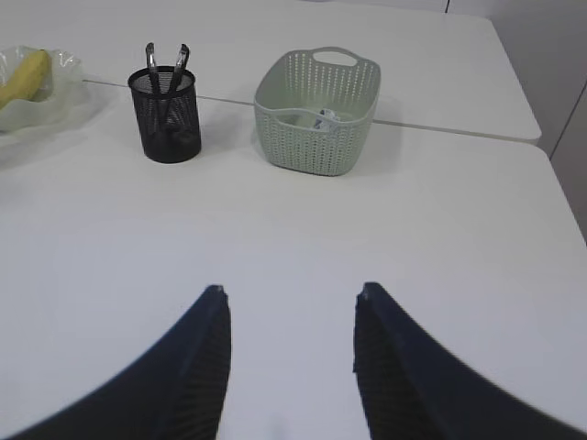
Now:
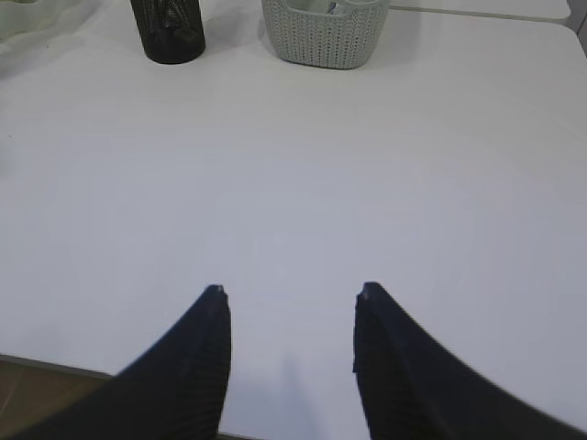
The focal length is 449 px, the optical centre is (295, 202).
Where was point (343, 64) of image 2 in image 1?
[328, 171]
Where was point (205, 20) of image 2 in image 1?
[203, 125]
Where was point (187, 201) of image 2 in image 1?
[165, 300]
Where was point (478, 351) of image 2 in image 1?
out of view
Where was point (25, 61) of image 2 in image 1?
[28, 153]
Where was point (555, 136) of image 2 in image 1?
[526, 252]
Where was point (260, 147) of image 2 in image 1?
[243, 247]
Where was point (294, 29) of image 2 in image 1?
[283, 139]
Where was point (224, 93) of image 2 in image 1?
[213, 193]
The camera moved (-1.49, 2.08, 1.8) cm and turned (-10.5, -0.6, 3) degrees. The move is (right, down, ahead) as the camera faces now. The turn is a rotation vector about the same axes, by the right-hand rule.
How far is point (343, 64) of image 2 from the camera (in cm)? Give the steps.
In image 1: (328, 171)
Lens distortion: small
Without the rotation = (328, 171) rotated by (10.5, 0.6, -3) degrees = (330, 84)
Parallax in y = 84 - 64 = 20 px
Pixels from centre = 84 - 202 = -118 px
Depth = (focal length × move down - pixels from centre × move ahead) / parallax = (449 × 2.08 - (-118) × 1.8) / 20 = (933.92 - (-212.4)) / 20 = 1146.32 / 20 = 57.3 cm
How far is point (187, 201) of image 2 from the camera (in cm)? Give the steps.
In image 1: (165, 300)
Lens distortion: small
Without the rotation = (165, 300) rotated by (10.5, 0.6, -3) degrees = (176, 222)
Parallax in y = 222 - 201 = 21 px
Pixels from centre = 222 - 202 = 20 px
Depth = (focal length × move down - pixels from centre × move ahead) / parallax = (449 × 2.08 - 20 × 1.8) / 21 = (933.92 - 36) / 21 = 897.92 / 21 = 42.8 cm
